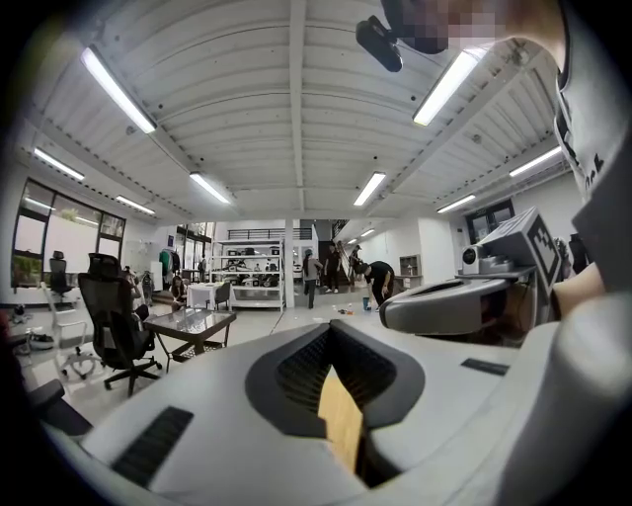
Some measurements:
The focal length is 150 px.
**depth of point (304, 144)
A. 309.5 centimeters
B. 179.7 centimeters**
B

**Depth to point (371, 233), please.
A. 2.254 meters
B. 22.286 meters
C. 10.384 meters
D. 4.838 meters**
D

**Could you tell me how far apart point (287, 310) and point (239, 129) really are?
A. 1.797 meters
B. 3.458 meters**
B

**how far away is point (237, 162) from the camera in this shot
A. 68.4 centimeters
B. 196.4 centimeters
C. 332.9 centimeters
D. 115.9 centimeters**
B

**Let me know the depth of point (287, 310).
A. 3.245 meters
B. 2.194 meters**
A

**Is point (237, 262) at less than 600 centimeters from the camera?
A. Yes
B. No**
A

